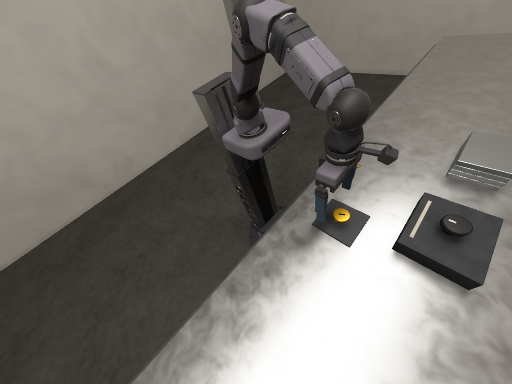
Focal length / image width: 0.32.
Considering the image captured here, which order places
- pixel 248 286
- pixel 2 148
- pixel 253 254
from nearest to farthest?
pixel 248 286
pixel 253 254
pixel 2 148

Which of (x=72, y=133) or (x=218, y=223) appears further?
(x=72, y=133)

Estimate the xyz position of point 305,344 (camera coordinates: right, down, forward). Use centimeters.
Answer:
(11.7, 36.1, 43.2)

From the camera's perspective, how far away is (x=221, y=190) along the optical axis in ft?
6.720

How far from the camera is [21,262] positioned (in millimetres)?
2079

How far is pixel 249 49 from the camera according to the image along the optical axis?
450mm

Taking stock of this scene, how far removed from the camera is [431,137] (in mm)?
733

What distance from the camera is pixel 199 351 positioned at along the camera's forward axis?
0.472 metres

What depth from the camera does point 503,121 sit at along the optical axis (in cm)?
70.0

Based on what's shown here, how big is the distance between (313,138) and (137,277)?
92.04 inches

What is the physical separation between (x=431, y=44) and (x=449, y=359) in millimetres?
3435

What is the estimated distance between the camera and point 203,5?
233.6 centimetres

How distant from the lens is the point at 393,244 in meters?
0.522

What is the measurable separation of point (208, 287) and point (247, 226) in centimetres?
57.5

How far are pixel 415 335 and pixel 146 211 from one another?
2.370 meters

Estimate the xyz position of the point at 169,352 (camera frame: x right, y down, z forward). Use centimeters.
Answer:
(-23.0, 42.7, 48.6)

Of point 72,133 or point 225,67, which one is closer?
point 72,133

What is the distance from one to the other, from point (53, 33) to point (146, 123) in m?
1.017

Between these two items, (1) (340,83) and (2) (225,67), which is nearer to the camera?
(1) (340,83)

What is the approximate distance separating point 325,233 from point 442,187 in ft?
1.346

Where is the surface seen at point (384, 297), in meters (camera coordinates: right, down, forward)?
(0.319, 0.262, 0.452)

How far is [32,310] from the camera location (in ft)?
5.411

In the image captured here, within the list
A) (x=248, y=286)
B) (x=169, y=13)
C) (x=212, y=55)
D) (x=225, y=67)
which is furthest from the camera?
(x=225, y=67)
